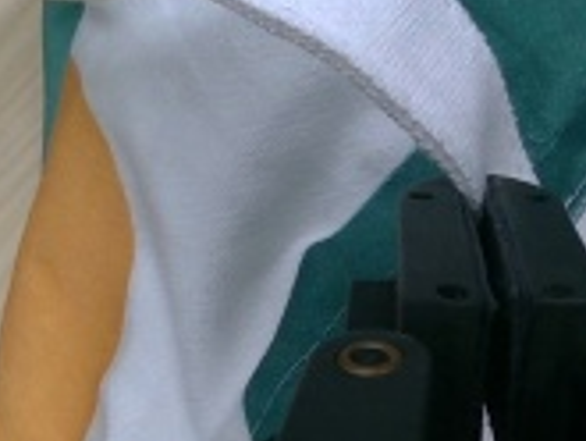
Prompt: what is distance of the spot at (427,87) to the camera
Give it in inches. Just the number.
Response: 4.2

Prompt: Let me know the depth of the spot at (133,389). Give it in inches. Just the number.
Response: 7.9

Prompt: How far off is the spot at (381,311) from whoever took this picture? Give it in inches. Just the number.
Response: 3.7

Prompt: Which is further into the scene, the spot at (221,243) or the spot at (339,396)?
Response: spot at (221,243)

